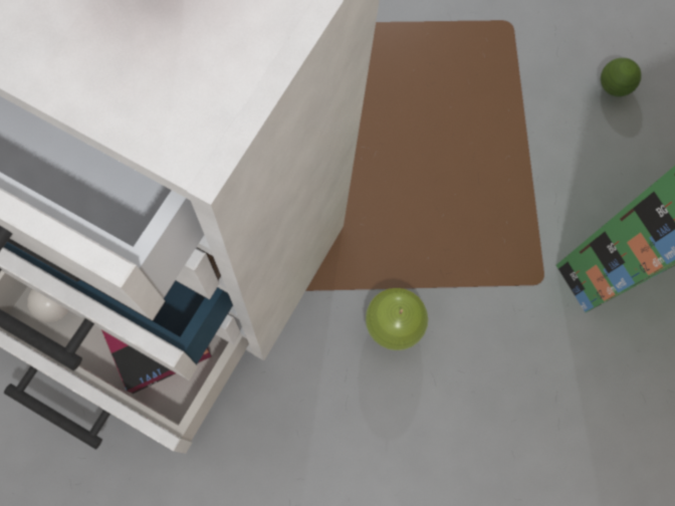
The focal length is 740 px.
How much extra distance from the camera does the ball near (621, 76) have compared with point (73, 195)? [cm] 41.0
How much extra distance from the camera does point (20, 332) have compared with point (188, 275)? [cm] 7.5
How much extra distance from the camera does point (492, 117) have compared with point (406, 318)? [cm] 12.9
Not the pixel distance, the real one: how far is the ball near (621, 76) from point (188, 275)? [cm] 58.5
How far away does point (13, 365) sit from the point where this was shot? [cm] 73.2
what is distance of point (637, 436) to the camera
[cm] 74.0
